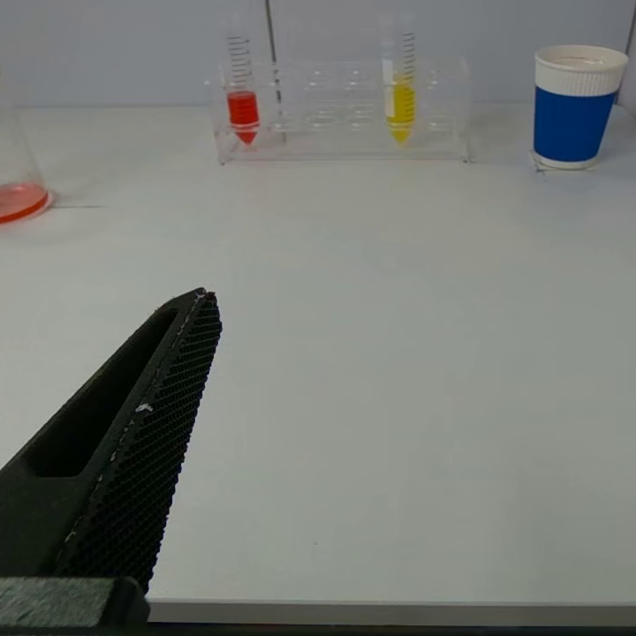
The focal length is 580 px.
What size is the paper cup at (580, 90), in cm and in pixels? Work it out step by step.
Physical size ≈ 11.0 cm
Edges: (578, 168), (582, 45)
Size in pixels = √((582 - 578)² + (168 - 45)²) = 123 px
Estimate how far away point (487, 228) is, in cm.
44.1
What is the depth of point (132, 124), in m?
0.64
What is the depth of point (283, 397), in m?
0.30
